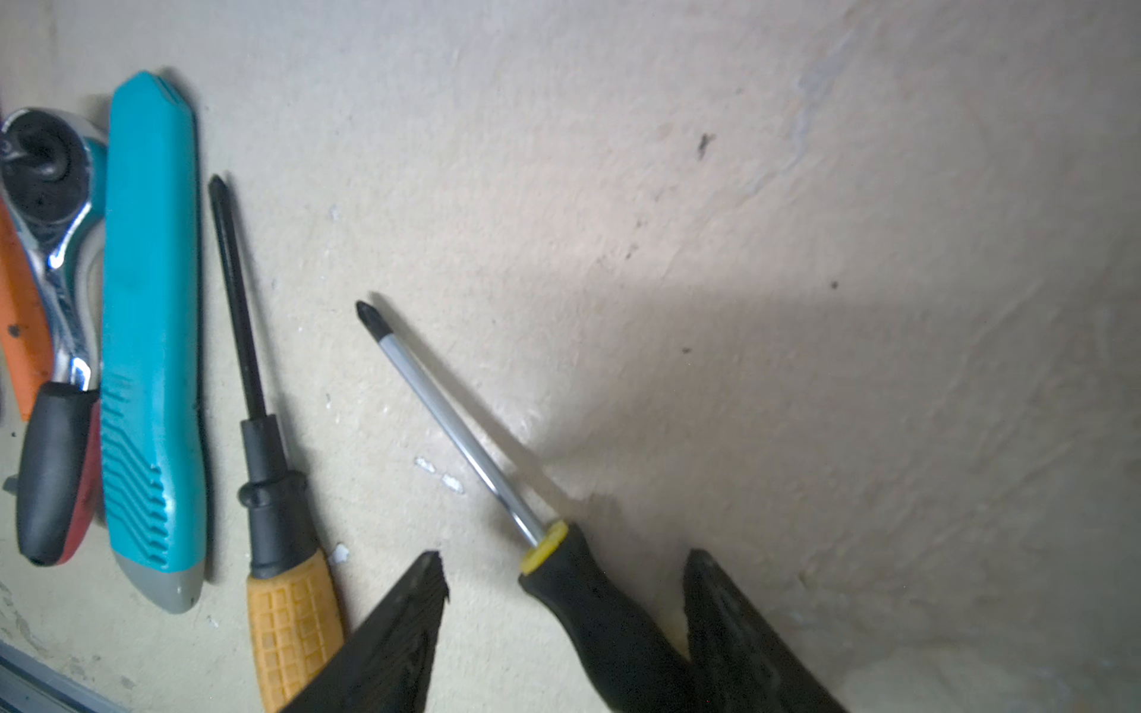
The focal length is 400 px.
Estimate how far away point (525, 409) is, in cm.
10.2
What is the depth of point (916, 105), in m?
0.07
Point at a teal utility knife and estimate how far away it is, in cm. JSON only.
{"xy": [152, 439], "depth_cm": 12.4}
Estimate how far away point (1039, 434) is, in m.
0.07
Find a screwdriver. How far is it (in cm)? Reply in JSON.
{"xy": [639, 674], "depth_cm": 8.6}
